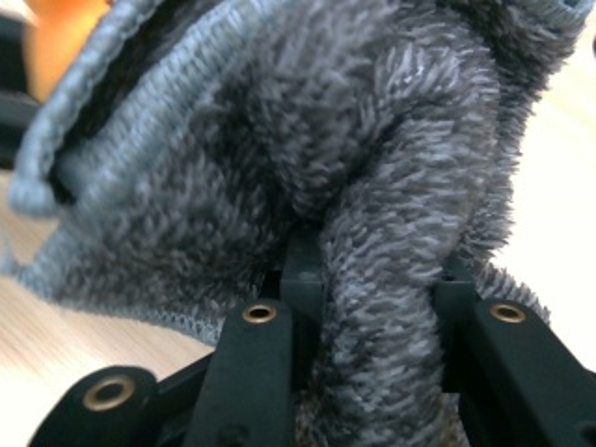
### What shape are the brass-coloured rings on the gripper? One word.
Round

### Estimate how far from the lens point (239,146) is.
Around 87 mm.

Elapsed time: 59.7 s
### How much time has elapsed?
59.7 seconds

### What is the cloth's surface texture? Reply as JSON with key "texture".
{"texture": "fuzzy"}

### What's the z-distance of the grey fuzzy sock seen at (332,159) from the camera?
It's roughly 81 mm from the lens.

### Can you measure the grey fuzzy sock seen at (332,159) to point (64,269)?
Around 65 mm.

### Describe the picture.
Black gripper fingers close around a bunched-up grey cloth above a pale wooden surface, with a blurry orange object in the top left corner.

### Measure point (308,216) to point (392,230), straight line.
I get 24 mm.

